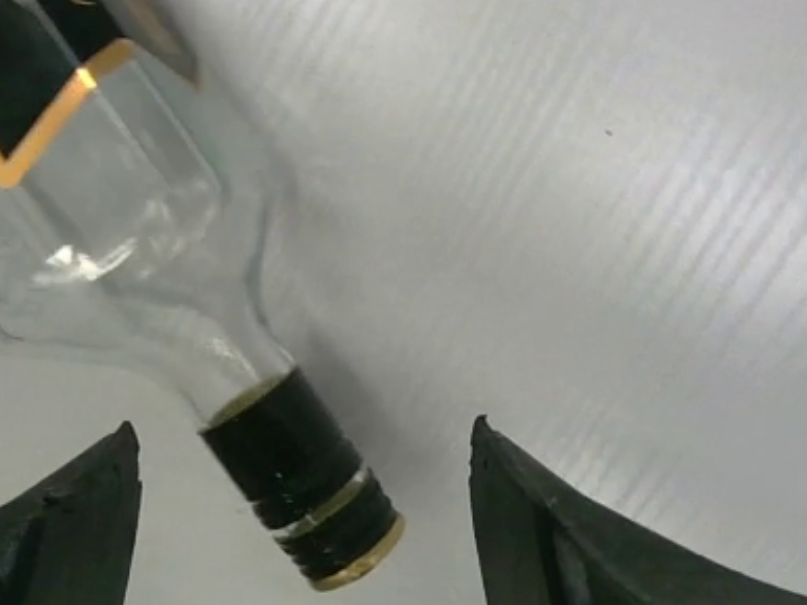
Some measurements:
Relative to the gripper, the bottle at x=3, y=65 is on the left.
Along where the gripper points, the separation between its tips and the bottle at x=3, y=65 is 60 millimetres.
